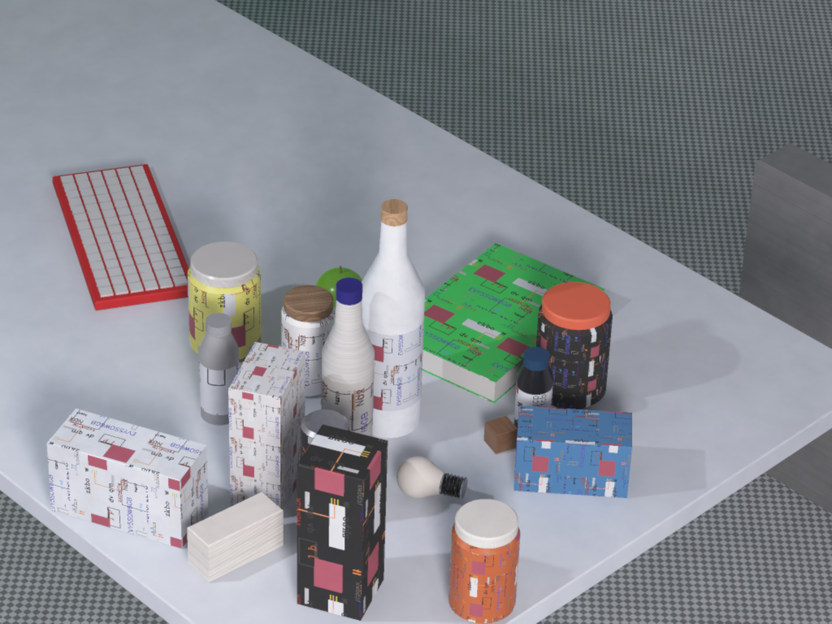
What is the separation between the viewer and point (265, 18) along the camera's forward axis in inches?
225.30

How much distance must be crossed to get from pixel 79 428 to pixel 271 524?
9.54 inches

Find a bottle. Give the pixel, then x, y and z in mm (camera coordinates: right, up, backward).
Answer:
(348, 361), at (-76, -55, -2919)

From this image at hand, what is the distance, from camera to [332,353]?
9.590 ft

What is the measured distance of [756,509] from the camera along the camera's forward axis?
14.427 feet

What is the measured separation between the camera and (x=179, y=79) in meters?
3.695

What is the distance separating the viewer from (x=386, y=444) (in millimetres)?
2722

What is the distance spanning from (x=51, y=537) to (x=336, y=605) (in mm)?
1592

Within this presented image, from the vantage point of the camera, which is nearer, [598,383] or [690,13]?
[598,383]

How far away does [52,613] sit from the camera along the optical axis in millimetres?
4138

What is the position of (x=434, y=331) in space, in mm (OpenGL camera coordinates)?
(22, -24, -3161)

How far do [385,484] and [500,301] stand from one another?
0.520 metres

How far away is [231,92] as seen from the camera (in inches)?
144.47

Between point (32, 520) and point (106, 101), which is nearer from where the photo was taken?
point (106, 101)

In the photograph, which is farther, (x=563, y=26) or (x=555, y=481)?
(x=563, y=26)

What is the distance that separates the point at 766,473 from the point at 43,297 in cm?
165.2

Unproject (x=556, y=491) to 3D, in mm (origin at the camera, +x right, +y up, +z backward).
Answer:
(162, -206, -2965)

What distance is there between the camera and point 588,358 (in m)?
3.048
